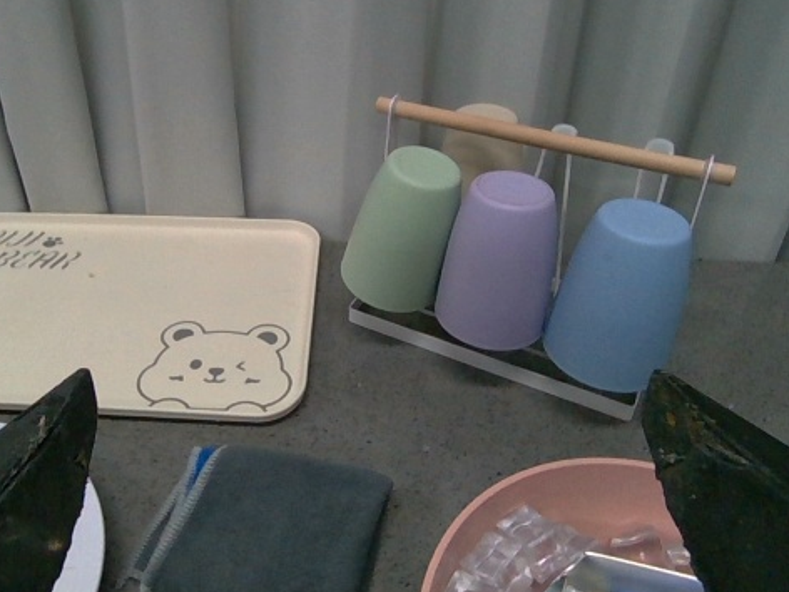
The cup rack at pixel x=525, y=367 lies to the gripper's right.
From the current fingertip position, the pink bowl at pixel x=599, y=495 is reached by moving 5.3 inches right, 7.7 inches down and 5.4 inches forward.
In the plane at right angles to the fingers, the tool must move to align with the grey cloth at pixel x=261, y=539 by 1.2 inches left and 10.2 inches down.
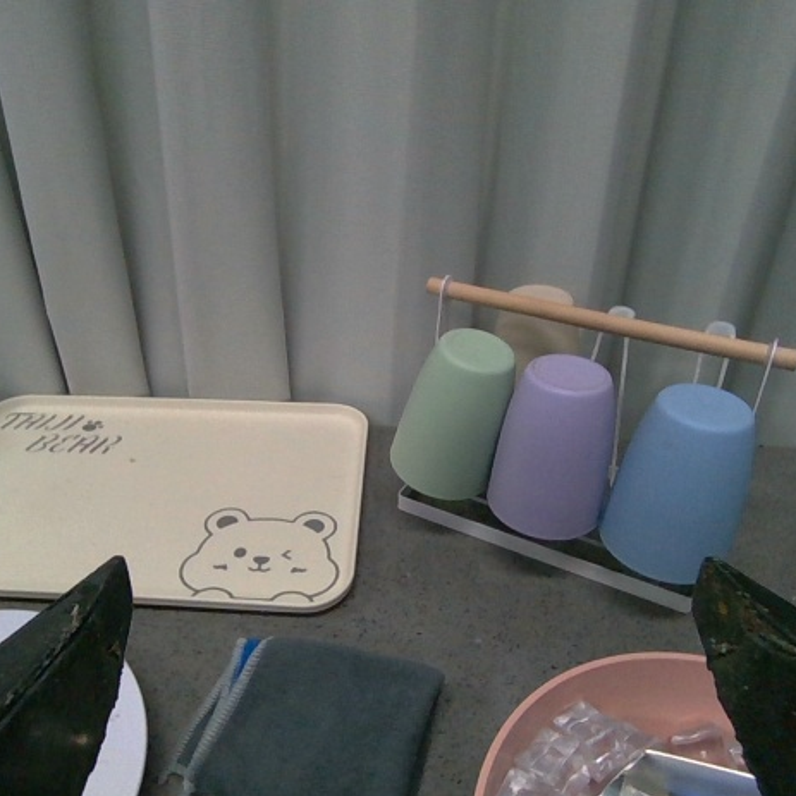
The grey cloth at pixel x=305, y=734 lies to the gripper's left.
